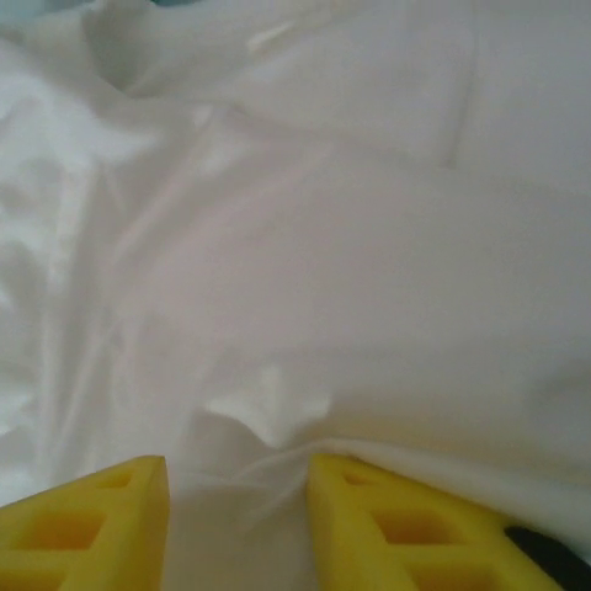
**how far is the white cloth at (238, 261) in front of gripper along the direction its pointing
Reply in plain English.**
The white cloth at (238, 261) lies ahead of the gripper tips, along the gripper axis, by 0.045 m.

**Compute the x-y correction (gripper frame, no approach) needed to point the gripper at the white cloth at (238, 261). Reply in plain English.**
The alignment correction needed for the white cloth at (238, 261) in the gripper frame is 0.001 m right and 0.027 m up.

